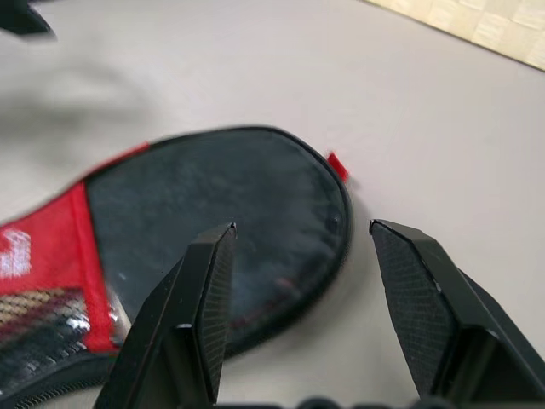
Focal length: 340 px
<question>Does the surface at (x=231, y=241) sit beyond the 48 mm mark from the camera? Reply YES or NO.</question>
<answer>YES</answer>
<question>If you measured straight from the surface at (x=296, y=182) to the surface at (x=394, y=298) with a ruler, what would you get (mm)?</question>
<answer>141 mm</answer>
<question>Nearer to camera: the surface at (x=222, y=314), or the surface at (x=166, y=155)?</question>
<answer>the surface at (x=222, y=314)</answer>
<question>Roughly how far is the surface at (x=189, y=391) from the surface at (x=166, y=155) in the actual scene (mm)?</question>
<answer>209 mm</answer>
<question>Estimate depth: the surface at (x=63, y=210). In mm, please.</question>
<answer>232 mm</answer>
<question>Please compute the straight-line distance between the surface at (x=231, y=241) and the surface at (x=222, y=314). In mm, please.</question>
<answer>24 mm</answer>
<question>So how far away from us is the surface at (x=394, y=298) in this picture (mm)?</question>
<answer>88 mm</answer>
